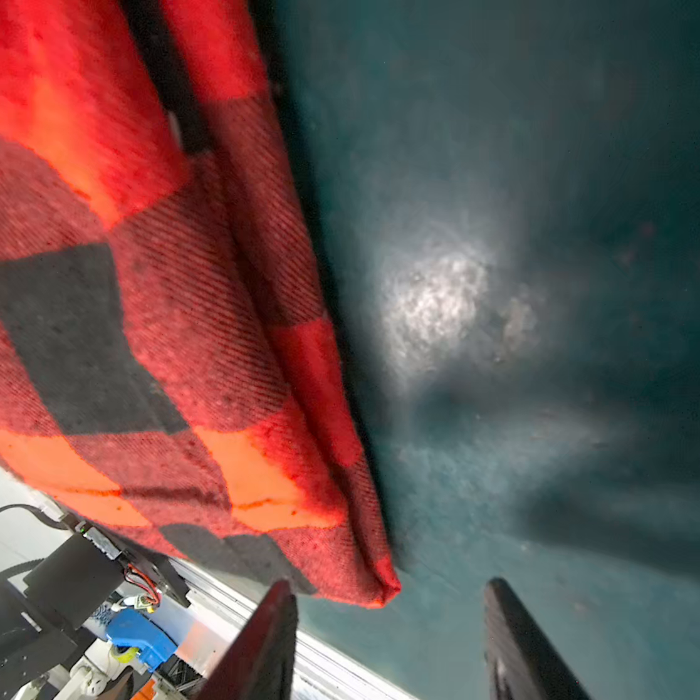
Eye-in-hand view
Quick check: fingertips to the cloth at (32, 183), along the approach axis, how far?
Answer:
1.7cm
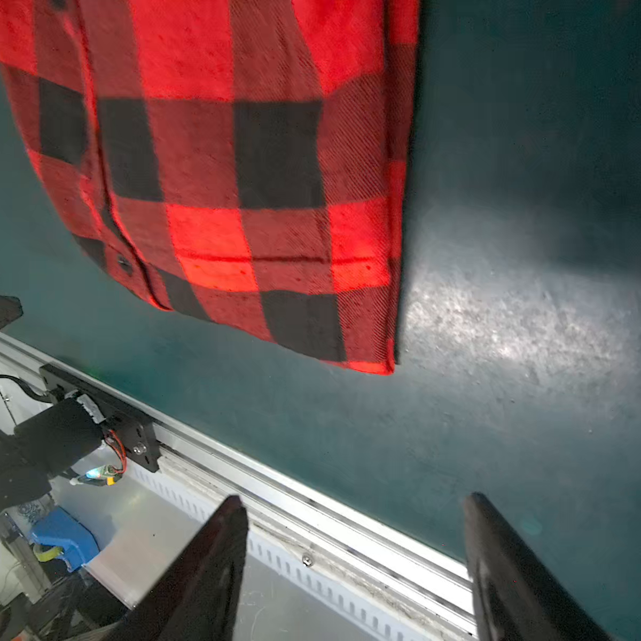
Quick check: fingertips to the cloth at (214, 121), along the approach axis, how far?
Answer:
10.2cm
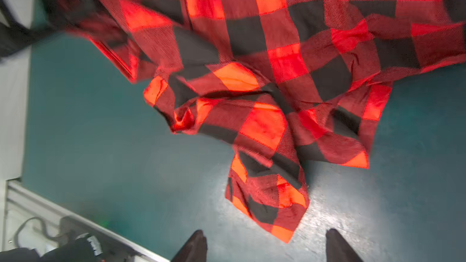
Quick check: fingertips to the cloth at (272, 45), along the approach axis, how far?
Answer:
19.9cm
